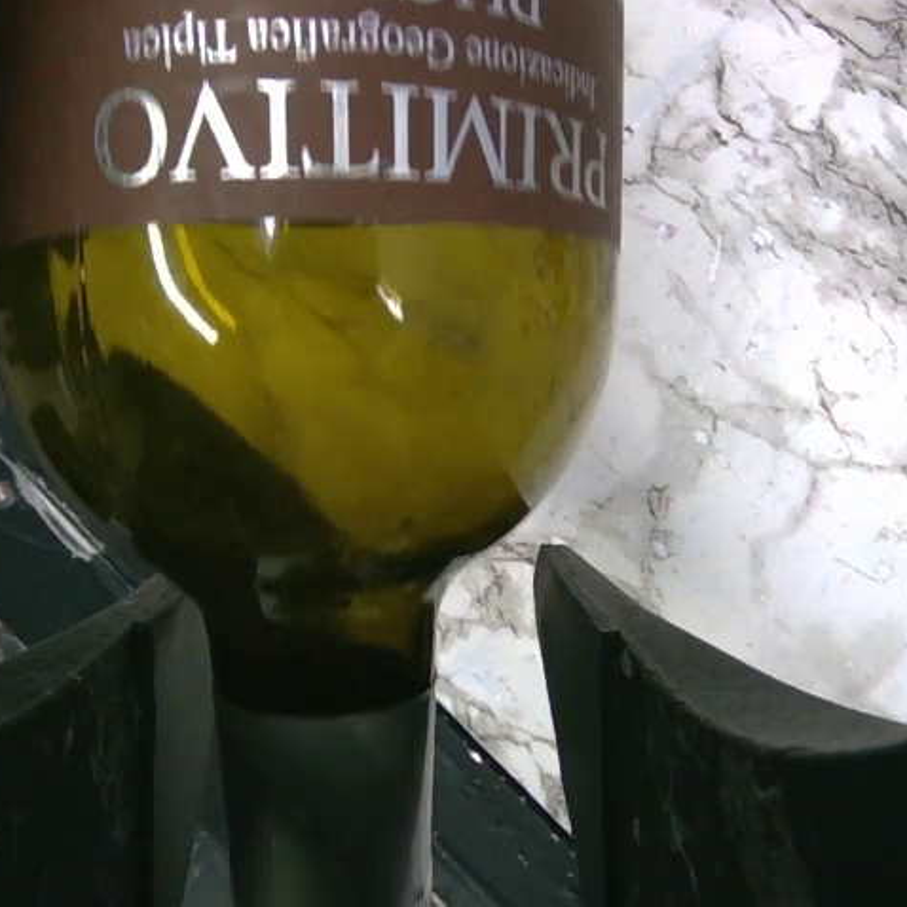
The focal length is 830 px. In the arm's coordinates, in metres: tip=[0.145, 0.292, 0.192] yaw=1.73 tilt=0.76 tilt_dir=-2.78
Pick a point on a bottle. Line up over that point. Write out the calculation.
Bottle: pixel (302, 175)
Going straight down, the gripper lands at: (387, 561)
Error right in the image ~ 0.007 m, ignoring height (the point only appears left of the landing spot because of the viewpoint)
Error up in the image ~ 0.055 m
Image right, in the arm's axes = (cos(yaw), sin(yaw)) = (cos(1.73), sin(1.73)) = (-0.159, 0.987)
Image up, in the arm's axes = (-sin(yaw), cos(yaw)) = (-0.987, -0.159)
Move = error right * image right + error up * image up = 0.007 * (-0.159, 0.987) + 0.055 * (-0.987, -0.159) = (-0.055, -0.002) m
New position = tip + move = (0.145, 0.292) + (-0.055, -0.002) = (0.090, 0.290) m
Length of the move = sqrt((-0.055)**2 + (-0.002)**2) = 0.055 m
Lined up already (within 0.02 m)? 0.055 >= 0.02, so no
